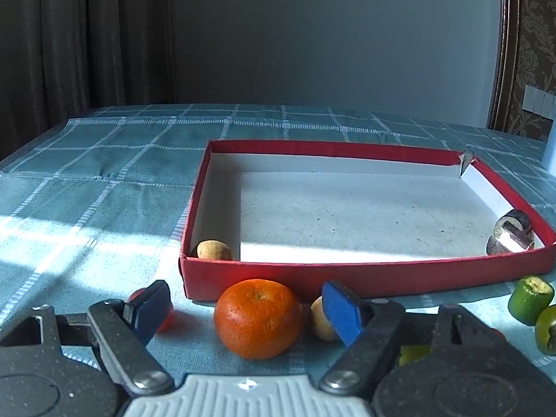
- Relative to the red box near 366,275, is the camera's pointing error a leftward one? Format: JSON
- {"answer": "yes"}
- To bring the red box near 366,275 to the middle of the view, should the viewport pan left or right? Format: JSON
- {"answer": "right"}
